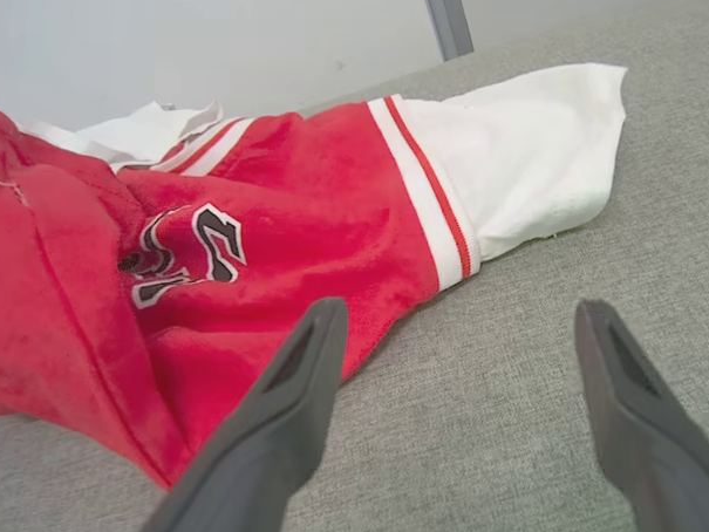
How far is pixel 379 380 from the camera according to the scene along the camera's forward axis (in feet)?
0.65

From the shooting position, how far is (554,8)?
22.57 inches

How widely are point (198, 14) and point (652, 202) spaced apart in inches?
18.26

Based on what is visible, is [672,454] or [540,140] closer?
[672,454]

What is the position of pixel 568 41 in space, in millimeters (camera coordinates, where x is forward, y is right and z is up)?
(337, 133, 140)

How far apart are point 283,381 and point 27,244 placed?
0.14 metres

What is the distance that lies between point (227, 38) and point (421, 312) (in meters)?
0.43

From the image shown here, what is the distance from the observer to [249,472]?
7.8cm

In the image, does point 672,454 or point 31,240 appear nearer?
point 672,454

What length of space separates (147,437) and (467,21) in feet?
1.73

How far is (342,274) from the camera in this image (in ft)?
0.68

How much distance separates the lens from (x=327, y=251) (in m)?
0.22

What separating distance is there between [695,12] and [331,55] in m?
0.34

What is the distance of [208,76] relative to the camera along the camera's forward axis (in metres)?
0.57

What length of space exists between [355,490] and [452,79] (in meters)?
0.25

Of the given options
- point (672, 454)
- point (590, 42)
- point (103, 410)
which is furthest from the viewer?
point (590, 42)

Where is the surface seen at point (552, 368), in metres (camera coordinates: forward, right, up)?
(0.177, 0.062, -0.032)

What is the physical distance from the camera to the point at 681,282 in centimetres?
18.0

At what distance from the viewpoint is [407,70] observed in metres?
0.58

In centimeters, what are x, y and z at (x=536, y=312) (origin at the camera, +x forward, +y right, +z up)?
(19.3, 6.2, -1.6)

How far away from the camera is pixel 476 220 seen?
21.0 centimetres

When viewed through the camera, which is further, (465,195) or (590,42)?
(590,42)

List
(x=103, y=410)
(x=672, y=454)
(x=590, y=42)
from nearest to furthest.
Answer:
(x=672, y=454) → (x=103, y=410) → (x=590, y=42)
